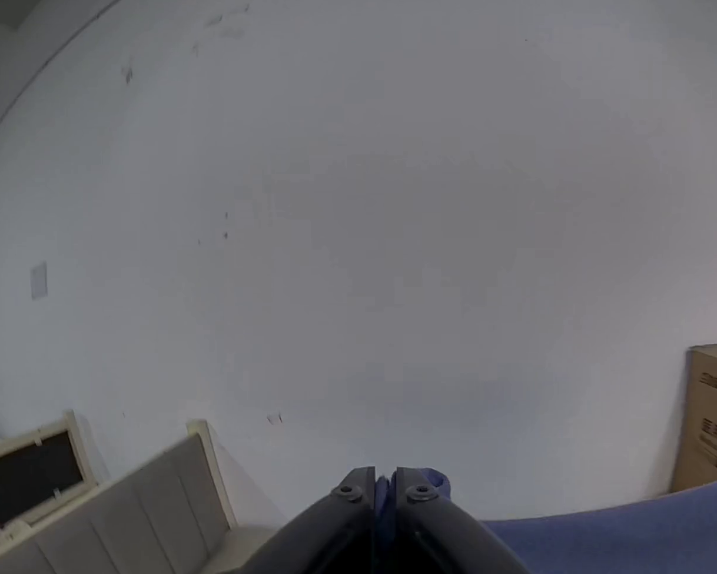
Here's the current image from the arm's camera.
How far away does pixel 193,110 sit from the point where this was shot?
39.0 in

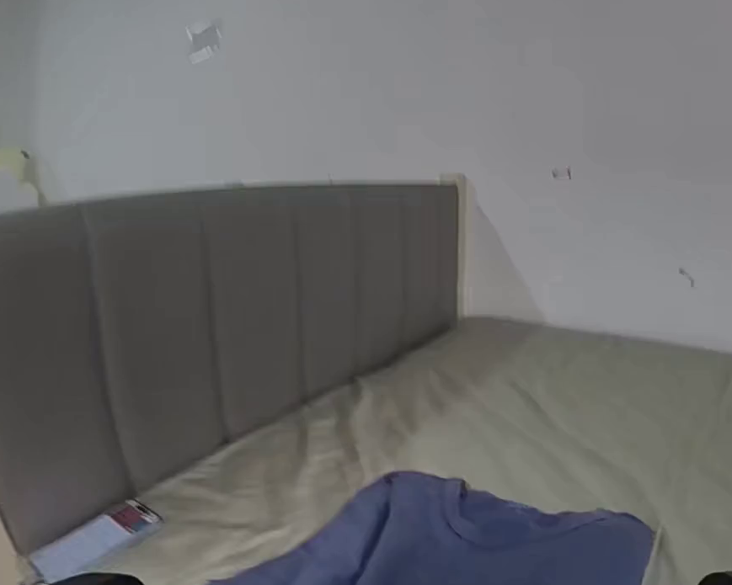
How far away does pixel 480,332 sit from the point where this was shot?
44.1 in

